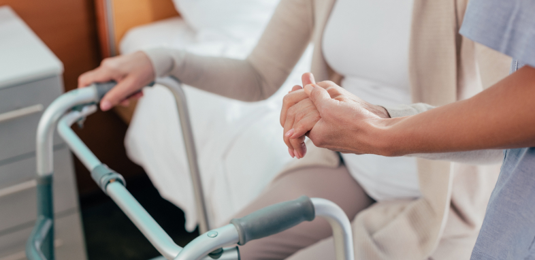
The gray rubber grip at (273, 219) width?
a: 37 millimetres
b: 18 millimetres
c: 77 millimetres
d: 8 millimetres
a
